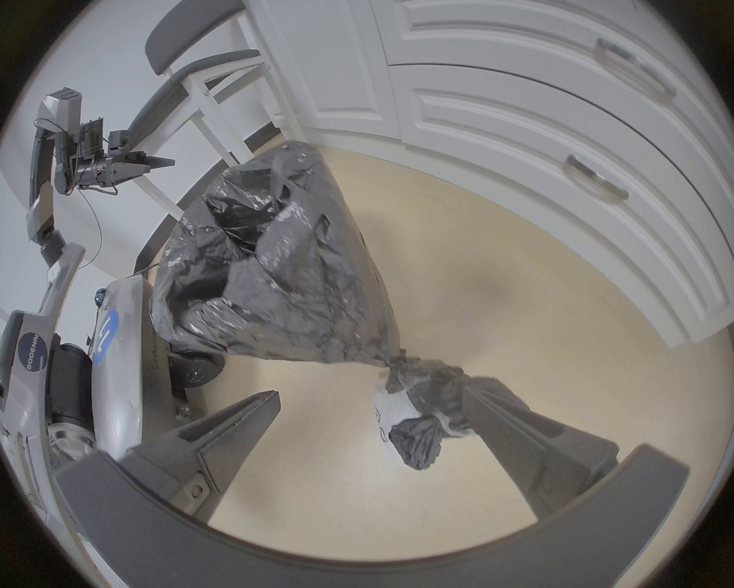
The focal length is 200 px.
the surface at (481, 320) → the surface at (515, 187) length: 261 millimeters
the surface at (317, 453) range from camera: 254 millimeters
the surface at (246, 178) depth (from camera): 195 millimeters
